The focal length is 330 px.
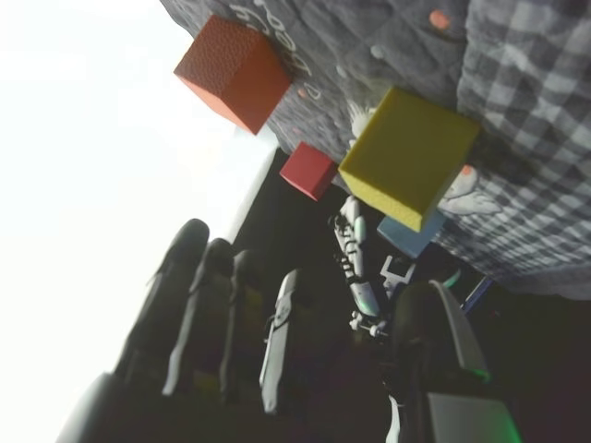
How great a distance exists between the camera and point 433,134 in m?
0.150

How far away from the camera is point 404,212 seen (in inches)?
6.51

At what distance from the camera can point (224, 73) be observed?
23.3 centimetres

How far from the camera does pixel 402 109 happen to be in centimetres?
15.7

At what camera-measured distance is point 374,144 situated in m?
0.160

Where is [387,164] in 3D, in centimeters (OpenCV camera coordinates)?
(4.1, -4.3, 15.7)

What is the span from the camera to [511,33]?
91 mm

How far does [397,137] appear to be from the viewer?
15.7 cm

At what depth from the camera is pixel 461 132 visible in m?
0.146

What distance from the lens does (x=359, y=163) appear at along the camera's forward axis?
0.163m
